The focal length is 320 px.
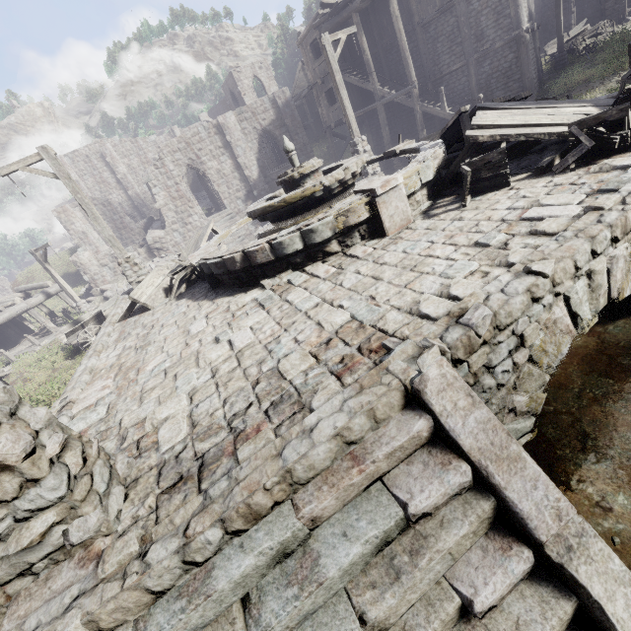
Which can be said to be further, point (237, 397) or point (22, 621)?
point (237, 397)

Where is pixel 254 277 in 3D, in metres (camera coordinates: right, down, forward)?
(-1.13, -0.71, 5.89)

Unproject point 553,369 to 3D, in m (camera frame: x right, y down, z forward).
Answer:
(2.23, 0.50, 2.96)

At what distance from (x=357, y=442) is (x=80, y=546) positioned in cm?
211

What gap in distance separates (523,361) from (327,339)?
5.84ft

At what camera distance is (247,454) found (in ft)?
7.70

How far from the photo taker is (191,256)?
22.5 ft

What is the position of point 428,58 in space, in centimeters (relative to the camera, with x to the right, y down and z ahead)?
(688, -1566, 1923)

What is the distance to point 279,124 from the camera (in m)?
25.8

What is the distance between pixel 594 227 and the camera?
2.86 meters

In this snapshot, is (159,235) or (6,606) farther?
(159,235)

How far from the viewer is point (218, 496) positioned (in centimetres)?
207

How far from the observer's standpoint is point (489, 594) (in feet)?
6.04

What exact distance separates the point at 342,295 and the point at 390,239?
165cm

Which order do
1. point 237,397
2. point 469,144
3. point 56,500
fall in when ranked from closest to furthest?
point 56,500, point 237,397, point 469,144

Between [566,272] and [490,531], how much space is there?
2.15m

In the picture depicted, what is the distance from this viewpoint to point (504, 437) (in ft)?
6.81

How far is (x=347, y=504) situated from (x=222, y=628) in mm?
980

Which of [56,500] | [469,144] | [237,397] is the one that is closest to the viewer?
[56,500]

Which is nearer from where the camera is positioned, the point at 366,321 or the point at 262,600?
the point at 262,600

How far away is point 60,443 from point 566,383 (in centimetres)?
482

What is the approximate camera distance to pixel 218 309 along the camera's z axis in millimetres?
5746

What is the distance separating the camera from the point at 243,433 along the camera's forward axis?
2646 mm
